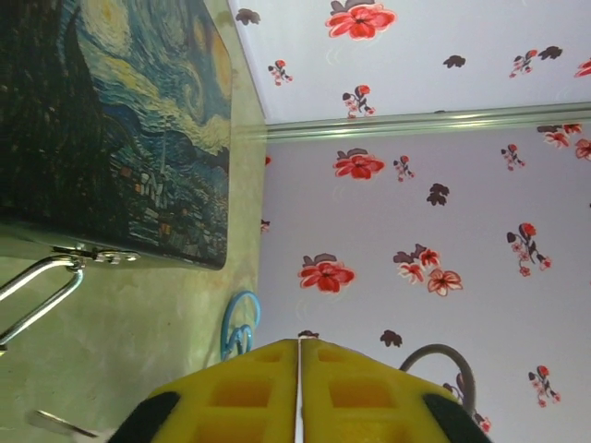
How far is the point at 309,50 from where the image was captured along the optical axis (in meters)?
0.700

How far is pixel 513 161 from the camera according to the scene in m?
0.816

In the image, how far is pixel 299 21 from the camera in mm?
643

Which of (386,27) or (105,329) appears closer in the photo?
(105,329)

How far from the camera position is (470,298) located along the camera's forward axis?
0.727 m

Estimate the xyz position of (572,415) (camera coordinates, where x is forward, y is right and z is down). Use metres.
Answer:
(0.630, 0.484, 0.341)

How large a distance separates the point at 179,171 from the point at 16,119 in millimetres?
101

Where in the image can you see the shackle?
(37, 295)

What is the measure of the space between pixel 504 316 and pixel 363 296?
0.903 feet

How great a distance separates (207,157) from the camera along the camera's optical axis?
0.792ft

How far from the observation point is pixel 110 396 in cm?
26.5

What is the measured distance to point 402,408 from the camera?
0.060 metres

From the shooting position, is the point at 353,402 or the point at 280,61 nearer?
the point at 353,402

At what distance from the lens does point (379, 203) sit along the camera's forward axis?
2.720 feet

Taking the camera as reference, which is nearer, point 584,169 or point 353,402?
point 353,402

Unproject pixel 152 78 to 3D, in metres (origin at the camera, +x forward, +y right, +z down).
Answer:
(0.174, -0.069, -0.069)

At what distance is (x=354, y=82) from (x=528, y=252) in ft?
1.669

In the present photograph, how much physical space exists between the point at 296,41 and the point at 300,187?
0.321 meters
